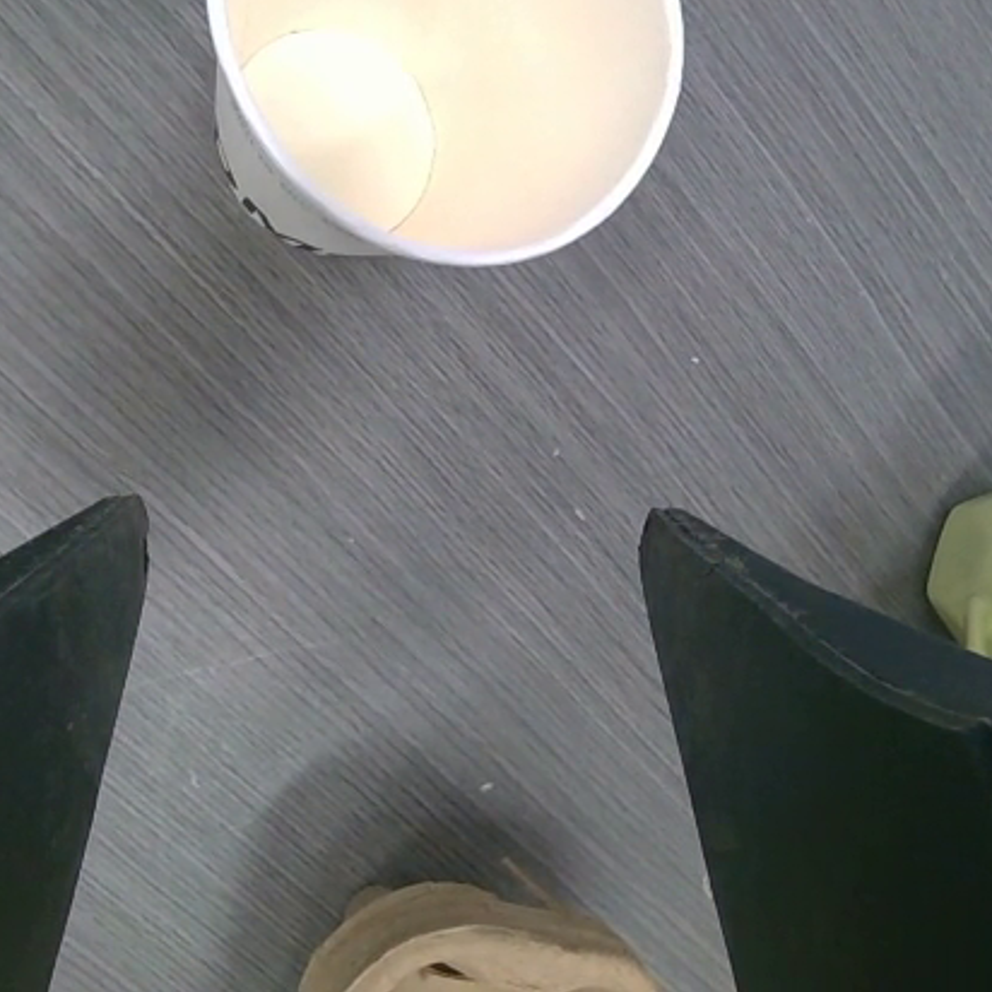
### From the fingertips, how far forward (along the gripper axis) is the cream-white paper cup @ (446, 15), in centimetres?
14.5 cm

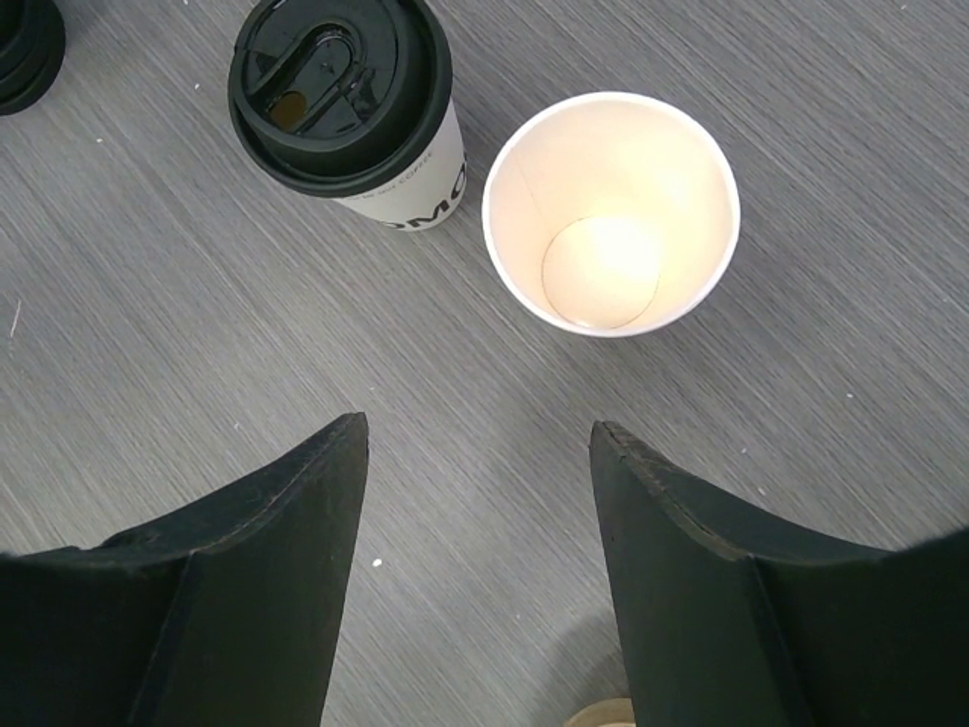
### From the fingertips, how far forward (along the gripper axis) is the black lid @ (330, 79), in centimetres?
13.8 cm

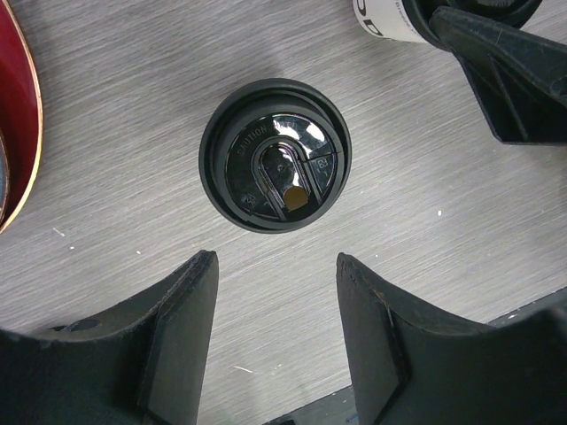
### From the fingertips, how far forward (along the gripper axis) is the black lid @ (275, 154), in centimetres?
6.2 cm

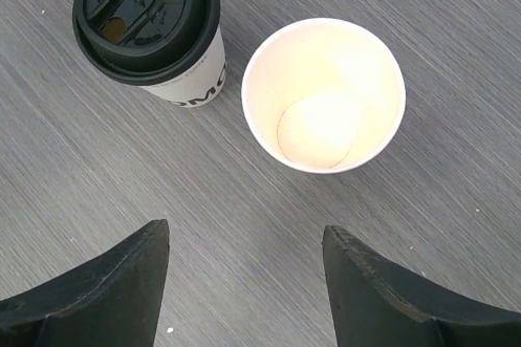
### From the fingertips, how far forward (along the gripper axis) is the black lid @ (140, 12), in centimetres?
14.2 cm

